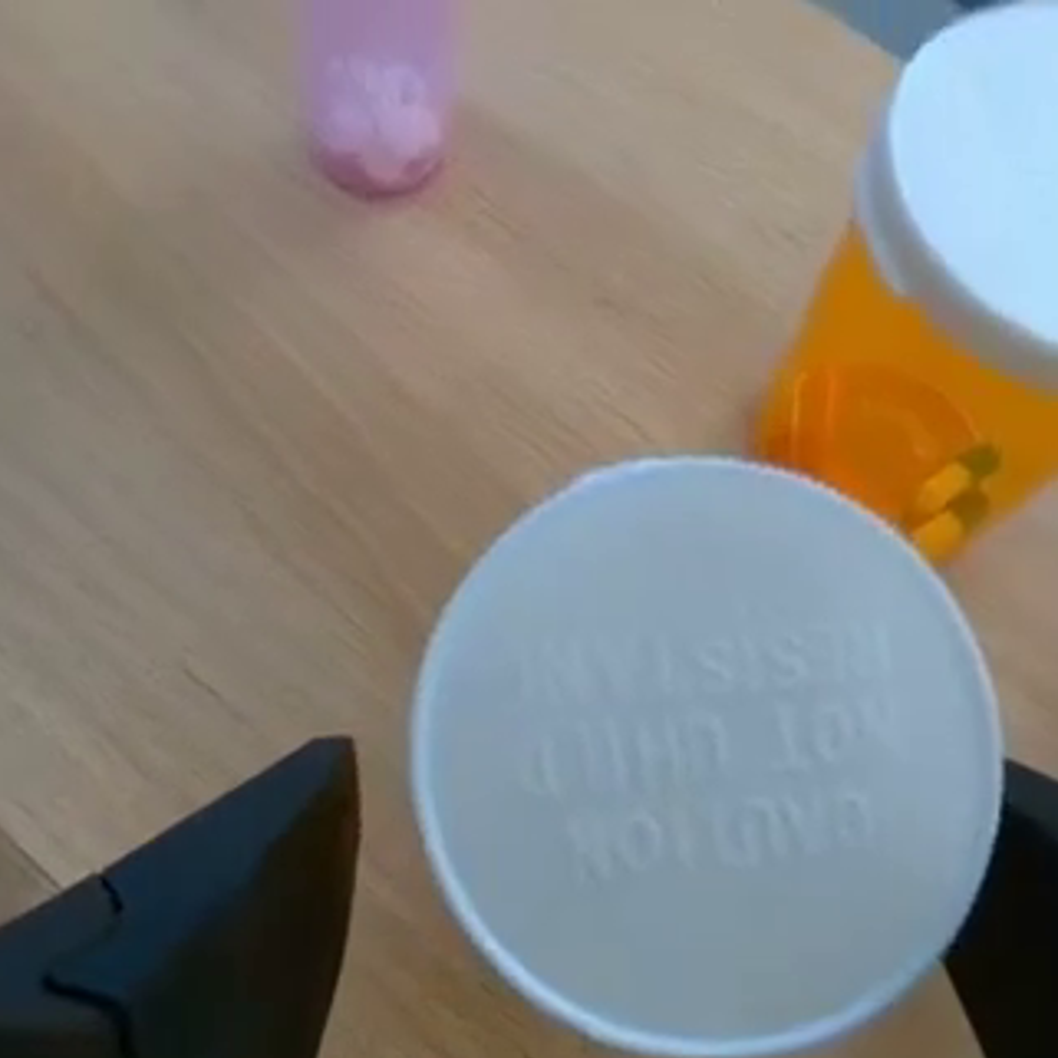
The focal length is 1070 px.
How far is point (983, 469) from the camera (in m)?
0.129
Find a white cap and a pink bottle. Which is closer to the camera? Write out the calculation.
White cap: at (710, 723), depth ≈ 7.7 cm
Pink bottle: at (380, 51), depth ≈ 14.7 cm
Compare the depths: 7.7 < 14.7
Closer: white cap
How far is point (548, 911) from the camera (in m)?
0.074
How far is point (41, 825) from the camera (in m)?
0.138
